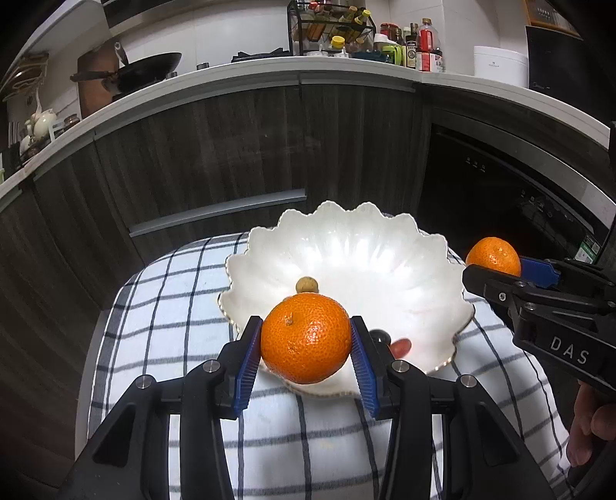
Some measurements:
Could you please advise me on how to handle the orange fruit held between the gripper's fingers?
Please hold it gently but securely, so that it isn't squashed and doesn't slip.
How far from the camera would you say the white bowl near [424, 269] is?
11.5 in
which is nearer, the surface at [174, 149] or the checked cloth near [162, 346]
the checked cloth near [162, 346]
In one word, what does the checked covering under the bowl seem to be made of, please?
Fabric
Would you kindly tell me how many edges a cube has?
A cube has twelve edges.
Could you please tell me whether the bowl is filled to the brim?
No, most of the inside of the bowl is empty.
